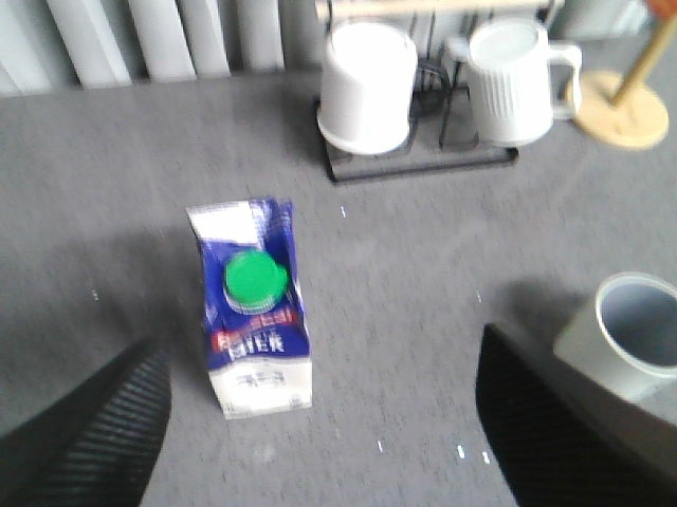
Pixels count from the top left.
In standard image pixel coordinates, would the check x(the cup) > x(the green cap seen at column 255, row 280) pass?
yes
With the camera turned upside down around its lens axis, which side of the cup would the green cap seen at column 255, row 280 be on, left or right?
right
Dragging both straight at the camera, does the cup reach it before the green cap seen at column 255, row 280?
no
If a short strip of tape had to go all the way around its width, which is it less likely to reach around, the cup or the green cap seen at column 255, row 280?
the cup
